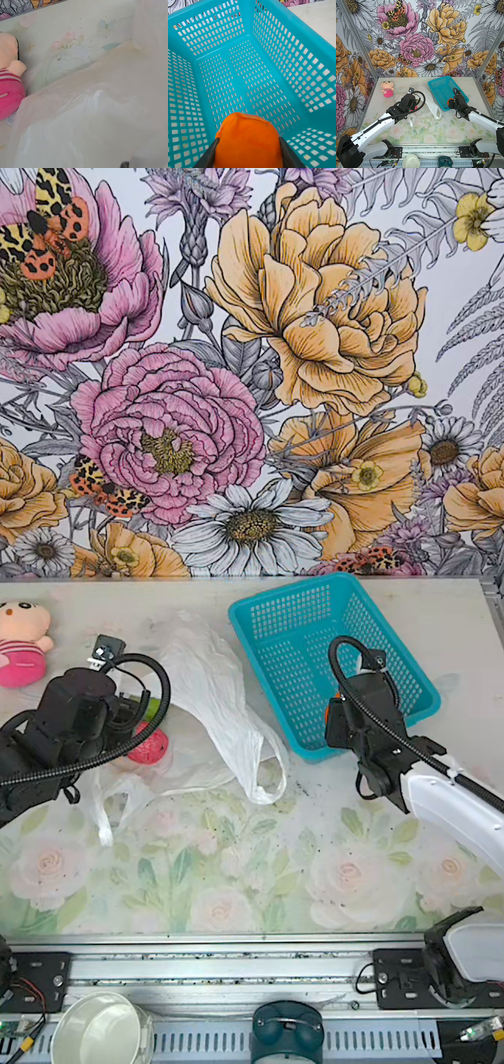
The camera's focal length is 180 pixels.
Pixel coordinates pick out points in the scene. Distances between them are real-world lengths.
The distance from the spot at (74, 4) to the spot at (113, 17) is thirteen centimetres.
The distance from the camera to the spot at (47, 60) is forty-four centimetres.
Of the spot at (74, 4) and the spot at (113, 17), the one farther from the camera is the spot at (74, 4).
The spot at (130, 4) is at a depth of forty-two centimetres.
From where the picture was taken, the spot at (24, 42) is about forty-nine centimetres away.
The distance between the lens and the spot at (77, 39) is forty-four centimetres.
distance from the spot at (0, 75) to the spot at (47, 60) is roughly ten centimetres
